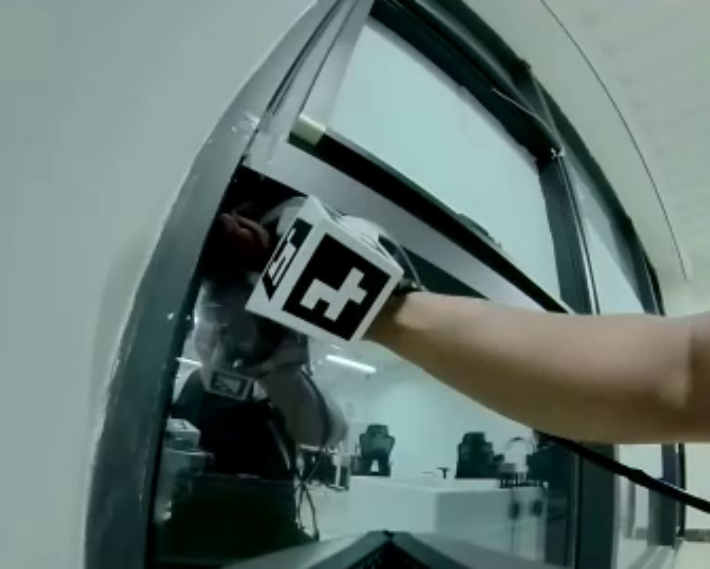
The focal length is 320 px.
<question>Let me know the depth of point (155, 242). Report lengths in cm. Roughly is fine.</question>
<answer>Point (155, 242) sits about 23 centimeters away.</answer>
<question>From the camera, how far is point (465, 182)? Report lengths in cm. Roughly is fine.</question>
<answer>Somewhere near 74 centimeters.</answer>
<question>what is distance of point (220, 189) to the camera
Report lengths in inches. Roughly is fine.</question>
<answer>Roughly 11 inches from the viewpoint.</answer>
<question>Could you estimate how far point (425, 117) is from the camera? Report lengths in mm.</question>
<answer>Close to 760 millimeters.</answer>
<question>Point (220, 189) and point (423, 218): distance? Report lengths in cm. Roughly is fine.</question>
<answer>They're about 28 centimeters apart.</answer>
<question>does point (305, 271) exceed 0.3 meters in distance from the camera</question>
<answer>no</answer>
